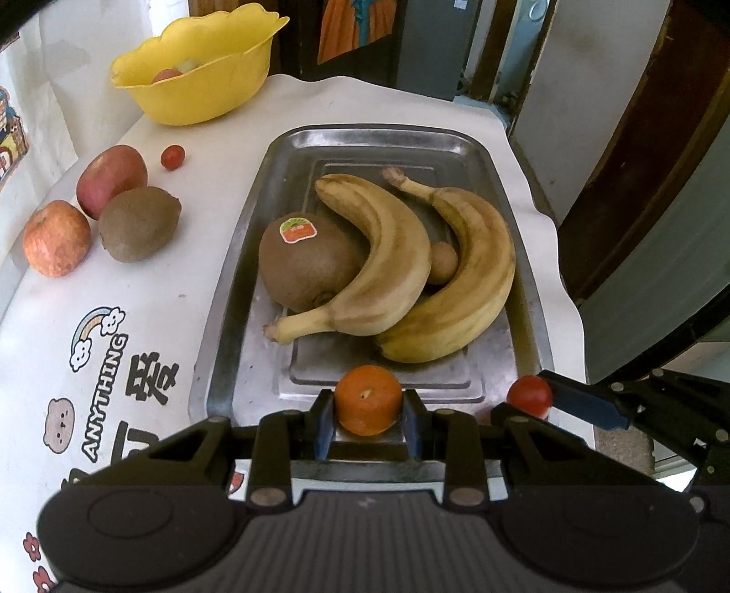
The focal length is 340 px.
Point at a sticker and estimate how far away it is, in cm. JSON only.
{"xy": [297, 230], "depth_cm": 17.1}
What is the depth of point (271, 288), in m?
0.179
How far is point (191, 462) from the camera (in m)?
0.066
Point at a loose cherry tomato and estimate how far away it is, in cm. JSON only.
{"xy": [172, 157], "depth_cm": 25.9}
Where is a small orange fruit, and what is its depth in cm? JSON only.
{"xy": [368, 399], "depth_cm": 13.2}
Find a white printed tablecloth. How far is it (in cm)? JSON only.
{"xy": [151, 329], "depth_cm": 18.8}
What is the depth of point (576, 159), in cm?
90.1
